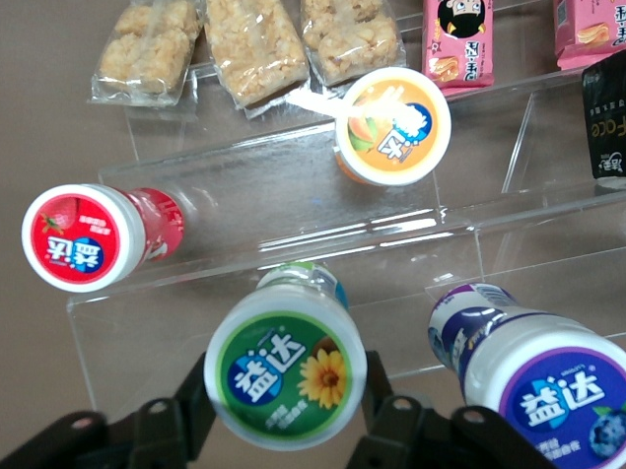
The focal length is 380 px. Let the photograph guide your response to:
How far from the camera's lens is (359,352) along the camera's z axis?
12.3 cm

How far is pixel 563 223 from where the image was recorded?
1.128ft

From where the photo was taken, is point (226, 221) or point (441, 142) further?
point (226, 221)

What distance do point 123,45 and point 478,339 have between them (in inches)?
12.94

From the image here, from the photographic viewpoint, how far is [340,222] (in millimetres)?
351

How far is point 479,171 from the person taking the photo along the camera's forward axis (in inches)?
13.48

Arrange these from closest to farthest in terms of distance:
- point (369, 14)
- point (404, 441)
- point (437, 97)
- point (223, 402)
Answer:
point (404, 441), point (223, 402), point (437, 97), point (369, 14)

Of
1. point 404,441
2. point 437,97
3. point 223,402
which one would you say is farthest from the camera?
point 437,97

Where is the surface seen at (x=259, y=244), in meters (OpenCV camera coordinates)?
(-0.050, 0.010, 0.356)

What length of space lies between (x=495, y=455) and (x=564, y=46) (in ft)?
1.010

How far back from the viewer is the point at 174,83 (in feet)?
0.983

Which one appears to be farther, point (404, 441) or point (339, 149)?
point (339, 149)

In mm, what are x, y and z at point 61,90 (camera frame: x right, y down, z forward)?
(-233, -134, 351)

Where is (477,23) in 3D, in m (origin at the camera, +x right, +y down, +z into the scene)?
(0.118, -0.152, 0.269)

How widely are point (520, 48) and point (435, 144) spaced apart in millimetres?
234

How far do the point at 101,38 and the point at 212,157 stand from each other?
5.81 inches

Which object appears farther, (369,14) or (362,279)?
(362,279)

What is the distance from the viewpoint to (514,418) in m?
0.123

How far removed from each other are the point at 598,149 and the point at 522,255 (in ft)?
0.450

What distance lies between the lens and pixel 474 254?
13.77 inches

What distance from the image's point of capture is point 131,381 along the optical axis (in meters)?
0.374

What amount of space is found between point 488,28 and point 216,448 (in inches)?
17.27

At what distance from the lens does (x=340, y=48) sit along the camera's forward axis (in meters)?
0.284
